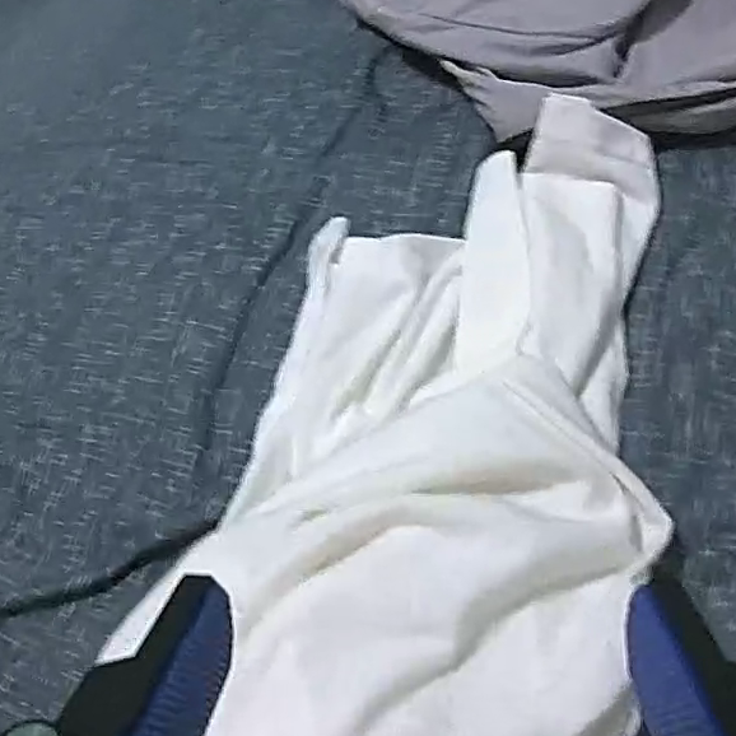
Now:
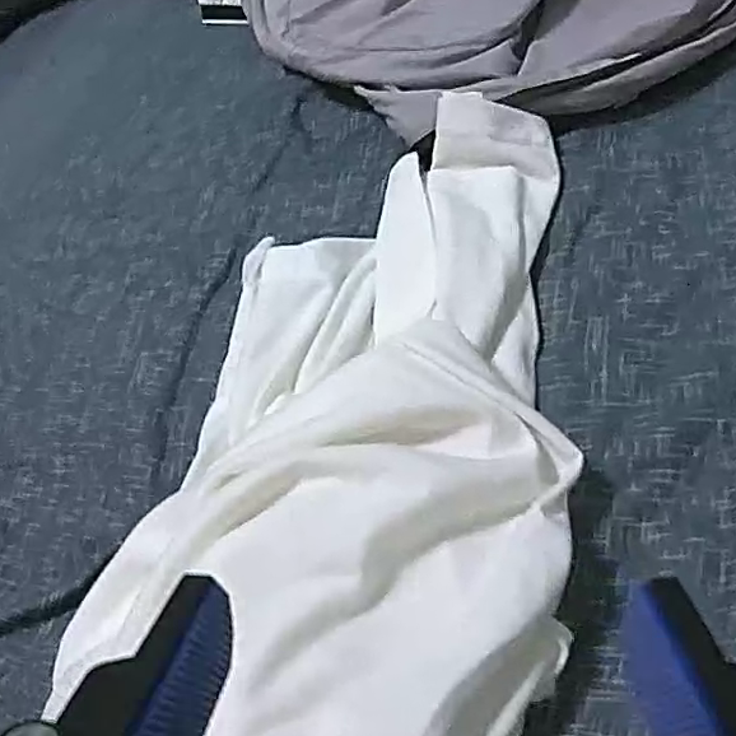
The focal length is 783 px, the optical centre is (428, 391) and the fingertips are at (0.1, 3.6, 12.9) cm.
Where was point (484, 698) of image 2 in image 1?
out of view
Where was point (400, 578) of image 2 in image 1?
[485, 639]
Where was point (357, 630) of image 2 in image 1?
[439, 693]
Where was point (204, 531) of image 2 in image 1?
[286, 571]
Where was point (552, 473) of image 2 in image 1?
[638, 537]
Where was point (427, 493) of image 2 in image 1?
[522, 556]
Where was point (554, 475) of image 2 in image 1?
[640, 540]
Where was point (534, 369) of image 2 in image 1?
[619, 412]
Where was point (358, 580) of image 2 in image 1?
[449, 644]
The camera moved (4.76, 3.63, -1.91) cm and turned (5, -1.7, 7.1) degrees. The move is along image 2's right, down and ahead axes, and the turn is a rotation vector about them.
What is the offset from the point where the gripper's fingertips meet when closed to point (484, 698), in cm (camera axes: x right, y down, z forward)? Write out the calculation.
Same point in image 1: out of view, so can't triangulate
Depth ≈ 23.5 cm
Right of the camera ≈ 1.8 cm
Down from the camera ≈ 9.8 cm
From the fingertips = (right, down, depth) − fingertips = (1.8, 9.8, 23.5) − (0.1, 3.6, 12.9) = (1.7, 6.2, 10.6) cm
Between the fingers? no
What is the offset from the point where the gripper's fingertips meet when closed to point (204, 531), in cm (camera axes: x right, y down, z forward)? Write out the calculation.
Same point in image 1: (286, 571)
Lens distortion: small
Corrected for the turn = (286, 571) rotated by (-5, 1.7, -7.1) degrees = (335, 659)
Parallax in x = 335 − 204 = 131 px
Pixels from centre = 335 − 428 = -93 px
Depth = (focal length × move right − pixels from centre × move ahead) / parallax = (783 × 4.76 − (-93) × (-1.91)) / 131 = (3727.08 − 177.63) / 131 = 3549.45 / 131 = 27.1 cm
Right of the camera ≈ -8.1 cm
Down from the camera ≈ 5.1 cm
From the fingertips = (right, down, depth) − fingertips = (-8.1, 5.1, 27.1) − (0.1, 3.6, 12.9) = (-8.2, 1.5, 14.2) cm
Between the fingers? no
